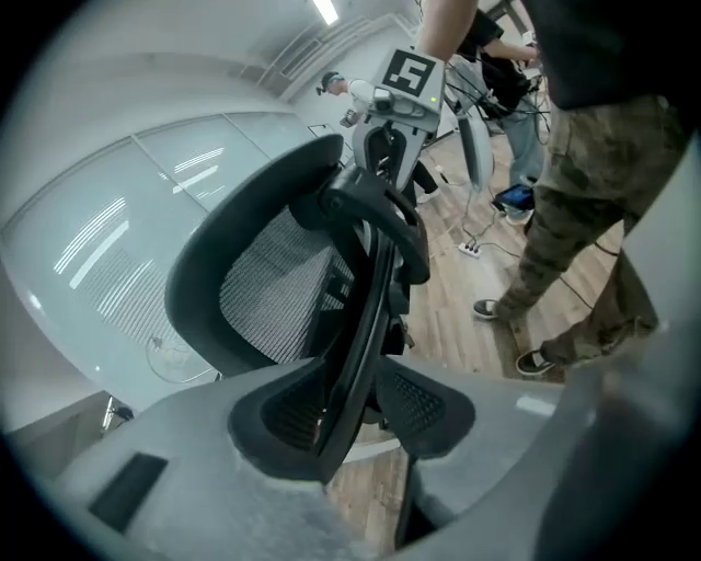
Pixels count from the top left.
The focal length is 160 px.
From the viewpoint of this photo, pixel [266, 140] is 1.465 metres away.
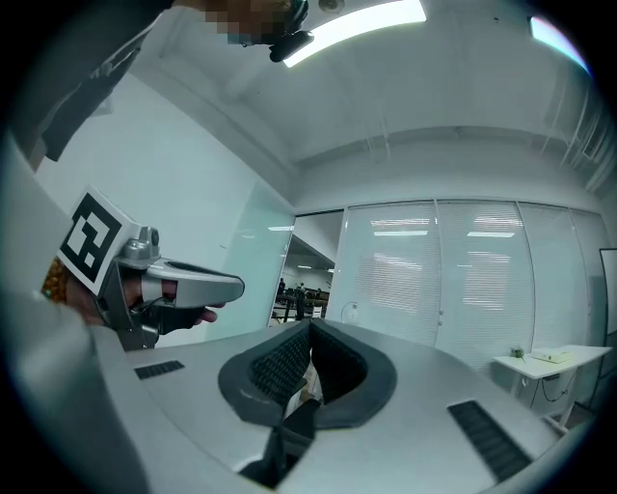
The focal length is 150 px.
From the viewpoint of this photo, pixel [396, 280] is 1.270 metres away.
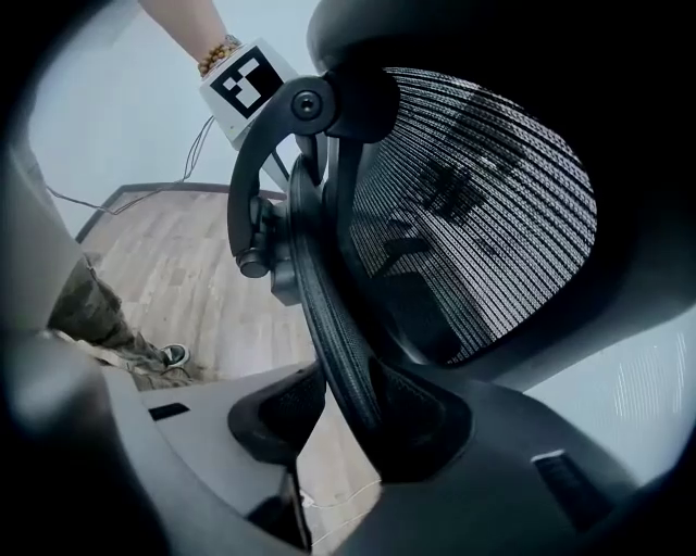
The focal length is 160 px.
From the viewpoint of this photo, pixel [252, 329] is 0.813 metres away.
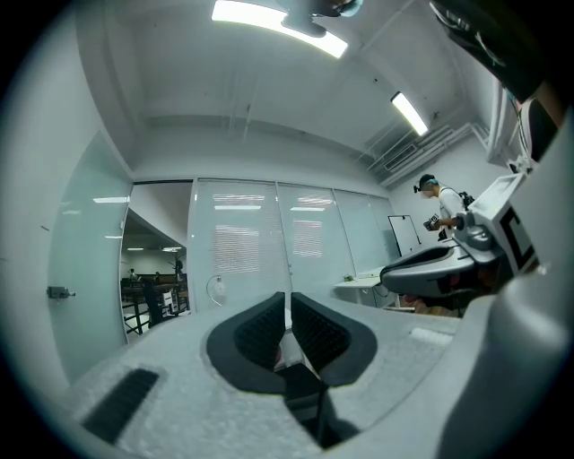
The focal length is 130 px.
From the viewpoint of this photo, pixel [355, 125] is 1.946 metres away.
